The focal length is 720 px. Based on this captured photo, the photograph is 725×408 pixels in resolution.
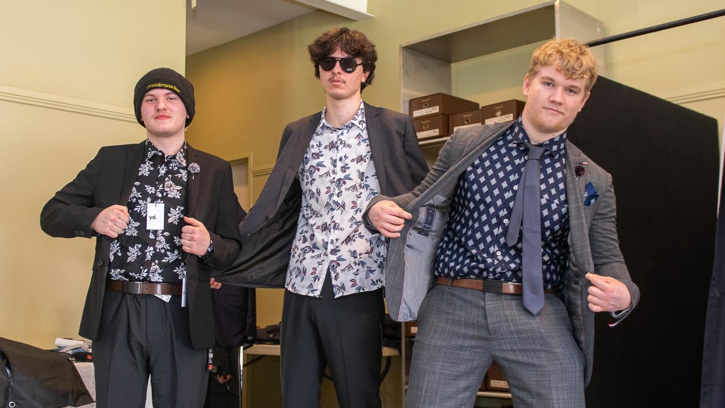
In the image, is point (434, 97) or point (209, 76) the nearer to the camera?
point (434, 97)

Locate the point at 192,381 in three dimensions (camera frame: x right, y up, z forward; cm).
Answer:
(-59, -62, 250)

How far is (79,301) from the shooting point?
4008 mm

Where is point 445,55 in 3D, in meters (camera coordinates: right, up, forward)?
(0.57, 1.02, 4.95)

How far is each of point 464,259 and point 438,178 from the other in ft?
0.90

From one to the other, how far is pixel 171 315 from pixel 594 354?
5.40 ft

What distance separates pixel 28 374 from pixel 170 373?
56cm

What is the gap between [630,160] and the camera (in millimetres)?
3164

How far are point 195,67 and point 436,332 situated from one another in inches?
235

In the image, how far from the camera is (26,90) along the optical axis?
3.88 metres

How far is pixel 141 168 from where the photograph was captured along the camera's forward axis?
2654 millimetres

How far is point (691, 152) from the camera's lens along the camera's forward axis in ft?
11.9

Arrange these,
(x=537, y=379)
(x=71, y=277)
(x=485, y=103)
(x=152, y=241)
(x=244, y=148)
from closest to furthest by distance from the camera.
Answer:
1. (x=537, y=379)
2. (x=152, y=241)
3. (x=71, y=277)
4. (x=485, y=103)
5. (x=244, y=148)

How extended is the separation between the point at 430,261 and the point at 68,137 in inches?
102

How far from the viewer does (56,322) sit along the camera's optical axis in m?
3.89

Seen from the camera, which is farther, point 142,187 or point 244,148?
point 244,148

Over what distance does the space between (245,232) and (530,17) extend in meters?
2.33

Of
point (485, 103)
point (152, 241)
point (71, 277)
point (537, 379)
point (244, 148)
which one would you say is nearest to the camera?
point (537, 379)

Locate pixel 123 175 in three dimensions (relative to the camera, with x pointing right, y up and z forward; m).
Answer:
(-0.87, 0.10, 2.62)

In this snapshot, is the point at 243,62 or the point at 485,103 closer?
the point at 485,103

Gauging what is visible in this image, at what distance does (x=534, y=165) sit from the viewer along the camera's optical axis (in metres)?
2.17

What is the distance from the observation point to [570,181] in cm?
216

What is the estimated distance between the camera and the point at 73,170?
4039 millimetres
